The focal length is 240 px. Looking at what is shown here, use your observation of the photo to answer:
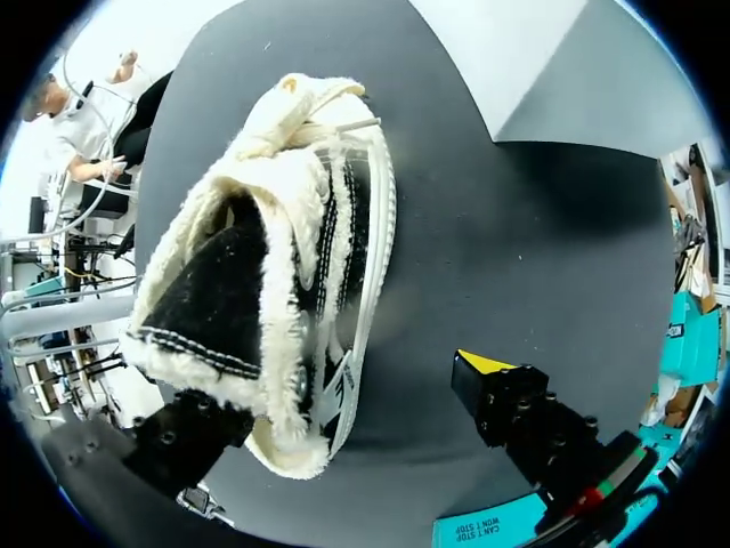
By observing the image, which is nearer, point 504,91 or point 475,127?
point 504,91

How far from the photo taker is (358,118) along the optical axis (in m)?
0.103

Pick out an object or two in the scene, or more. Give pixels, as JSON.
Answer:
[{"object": "shoe", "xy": [275, 287]}]

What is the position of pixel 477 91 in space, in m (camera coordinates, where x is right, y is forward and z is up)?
(0.077, 0.120, 0.126)

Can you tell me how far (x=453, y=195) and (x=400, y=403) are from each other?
0.477 feet

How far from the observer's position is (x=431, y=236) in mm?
144

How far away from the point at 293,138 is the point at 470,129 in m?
0.122

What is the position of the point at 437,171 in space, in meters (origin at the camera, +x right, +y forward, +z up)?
(0.045, 0.141, 0.065)

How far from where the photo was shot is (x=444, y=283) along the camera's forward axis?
144mm

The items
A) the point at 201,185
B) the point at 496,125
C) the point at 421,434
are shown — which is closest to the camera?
the point at 201,185

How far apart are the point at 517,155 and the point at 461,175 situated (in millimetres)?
50

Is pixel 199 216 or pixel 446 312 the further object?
pixel 446 312

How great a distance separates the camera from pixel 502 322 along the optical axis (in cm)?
13.9

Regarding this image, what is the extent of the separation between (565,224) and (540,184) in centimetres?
3.5

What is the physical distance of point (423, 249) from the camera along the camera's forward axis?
14.5 centimetres

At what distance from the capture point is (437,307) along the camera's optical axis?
0.145 m

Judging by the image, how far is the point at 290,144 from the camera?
89mm

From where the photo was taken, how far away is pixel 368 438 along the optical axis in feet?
0.511
